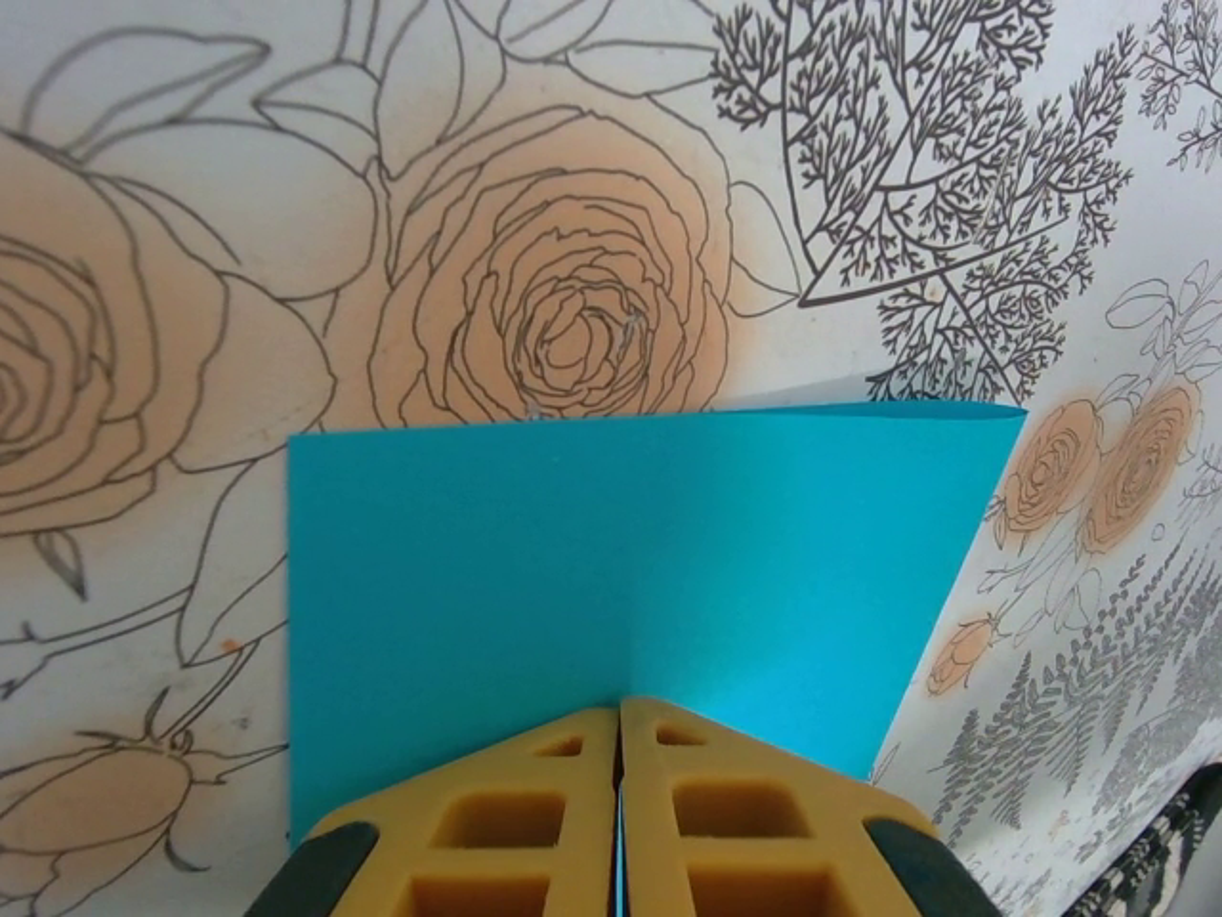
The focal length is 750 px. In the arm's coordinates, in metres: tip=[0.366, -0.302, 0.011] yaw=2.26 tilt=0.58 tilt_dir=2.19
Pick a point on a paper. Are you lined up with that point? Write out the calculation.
Paper: pixel (749, 568)
Where the gripper would land: (613, 733)
Error right in the image ≈ 0.018 m
Error up in the image ≈ 0.020 m
Image right, in the arm's axes = (cos(yaw), sin(yaw)) = (cos(2.26), sin(2.26)) = (-0.636, 0.772)
Image up, in the arm's axes = (-sin(yaw), cos(yaw)) = (-0.772, -0.636)
Move = error right · image right + error up · image up = 0.018 · (-0.636, 0.772) + 0.020 · (-0.772, -0.636) = (-0.027, 0.001) m
Target = tip + move = (0.366, -0.302) + (-0.027, 0.001) = (0.339, -0.301) m
Length of the move = √((-0.027)² + 0.001²) = 0.027 m
Lined up (within 0.02 m)? 0.027 ≥ 0.02, so no
